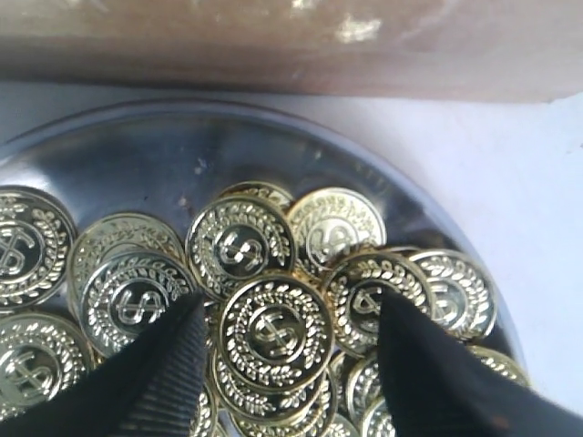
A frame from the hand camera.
(1) The top coin at 334,222 within 70 millimeters of the fingers' ends? Yes or no?
Solution: Yes
